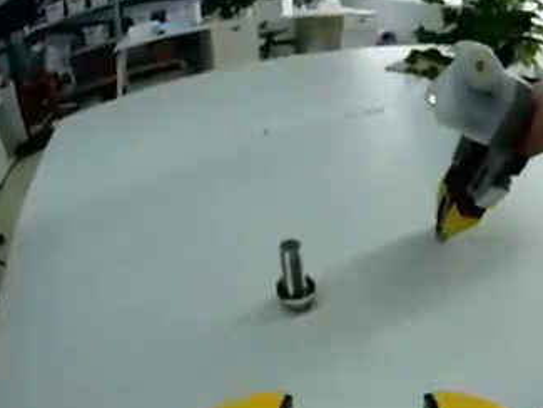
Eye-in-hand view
Is the stud at (293,275) nearer to the camera than the table at (164,199), or the other way round?
stud

Which is at less depth: the point at (400,357) or the point at (179,32)?
point at (400,357)

Along the viewing direction, how far away is the point at (445,112)? In m, please. Round it.
0.25

whether the point at (360,29) is farther from the viewer than the point at (268,45)
(Y/N)
N.

Is the point at (256,291) nearer than 0.71 metres to the camera or not? (Y/N)
Y.

